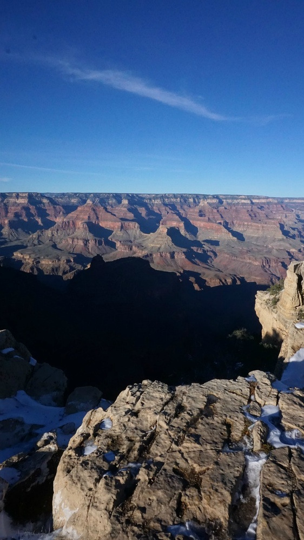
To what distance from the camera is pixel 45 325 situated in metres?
50.6

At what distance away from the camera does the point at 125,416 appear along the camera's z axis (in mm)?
12523

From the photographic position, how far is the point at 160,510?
8258 mm

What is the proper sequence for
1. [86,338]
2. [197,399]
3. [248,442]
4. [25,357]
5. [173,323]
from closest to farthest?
[248,442]
[197,399]
[25,357]
[86,338]
[173,323]

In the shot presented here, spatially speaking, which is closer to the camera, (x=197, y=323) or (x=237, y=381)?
(x=237, y=381)

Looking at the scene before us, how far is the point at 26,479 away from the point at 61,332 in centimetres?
3946

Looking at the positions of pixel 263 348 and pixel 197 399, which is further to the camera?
pixel 263 348

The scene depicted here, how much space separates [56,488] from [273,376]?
11.7 metres

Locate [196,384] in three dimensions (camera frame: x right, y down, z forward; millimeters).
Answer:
(2386, 6146, 14305)

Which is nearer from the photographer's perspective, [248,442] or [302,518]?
[302,518]

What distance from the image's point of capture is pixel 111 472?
984 cm

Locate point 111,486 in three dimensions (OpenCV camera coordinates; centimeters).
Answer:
(-139, 738, 912)

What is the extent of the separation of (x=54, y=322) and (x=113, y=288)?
25.8 meters

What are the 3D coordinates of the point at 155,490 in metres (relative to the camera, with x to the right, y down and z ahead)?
(0.12, 7.25, 8.78)

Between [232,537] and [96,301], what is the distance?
6595 centimetres

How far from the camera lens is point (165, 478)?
916 cm

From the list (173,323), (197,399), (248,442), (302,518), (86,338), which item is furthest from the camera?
(173,323)

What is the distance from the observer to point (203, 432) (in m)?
10.8

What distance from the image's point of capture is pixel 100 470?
393 inches

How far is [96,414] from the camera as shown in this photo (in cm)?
1400

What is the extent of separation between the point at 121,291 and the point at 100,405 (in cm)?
5226

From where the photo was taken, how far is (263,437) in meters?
10.2

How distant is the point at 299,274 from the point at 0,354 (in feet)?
94.9
